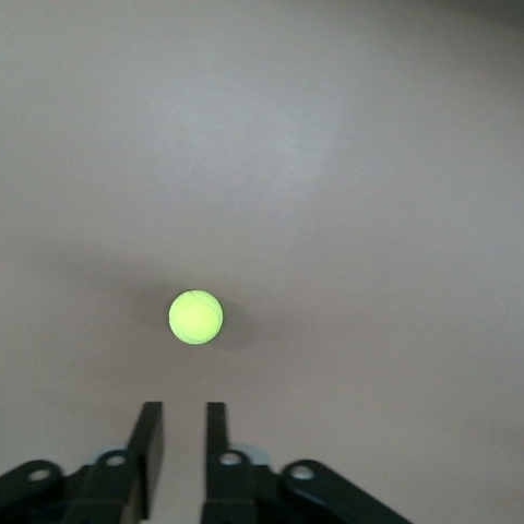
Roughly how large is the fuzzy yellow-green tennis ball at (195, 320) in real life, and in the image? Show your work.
Physical size ≈ 6.0 cm
Opposite edges: (195, 290), (195, 343)
Apparent size = 343 − 290 = 53 px
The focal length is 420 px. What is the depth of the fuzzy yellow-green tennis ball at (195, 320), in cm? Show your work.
Depth = focal length × physical size ÷ apparent size = 420 × 6.0 ÷ 53 = 47.5 cm
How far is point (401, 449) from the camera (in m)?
0.579
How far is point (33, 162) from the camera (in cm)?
51.5
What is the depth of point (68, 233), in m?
0.531
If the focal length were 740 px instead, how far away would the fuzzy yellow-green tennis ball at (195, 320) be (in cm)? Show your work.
Depth = focal length × physical size ÷ apparent size = 740 × 6.0 ÷ 53 = 83.8 cm
